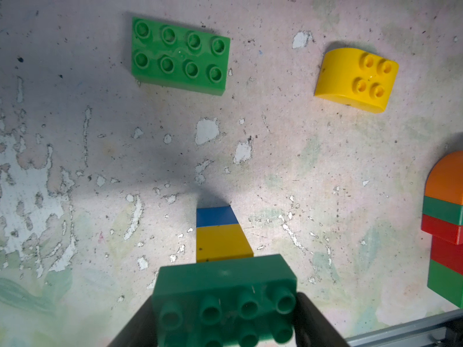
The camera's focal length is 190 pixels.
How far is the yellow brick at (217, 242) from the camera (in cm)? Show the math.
Real size ≈ 3.1 cm
Opposite edges: (196, 245), (247, 240)
Size in the image = sqrt((247 - 196)^2 + (245 - 240)^2) = 51 px
Depth = focal length * real size / size in the image = 190 * 3.1 / 51 = 11.5 cm
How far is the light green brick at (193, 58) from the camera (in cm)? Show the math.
Real size ≈ 6.4 cm
Opposite edges: (131, 48), (228, 65)
Size in the image = sqrt((228 - 131)^2 + (65 - 48)^2) = 98 px
Depth = focal length * real size / size in the image = 190 * 6.4 / 98 = 12.4 cm
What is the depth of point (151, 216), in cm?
17.1
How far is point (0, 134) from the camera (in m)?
0.143
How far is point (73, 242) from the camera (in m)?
0.167
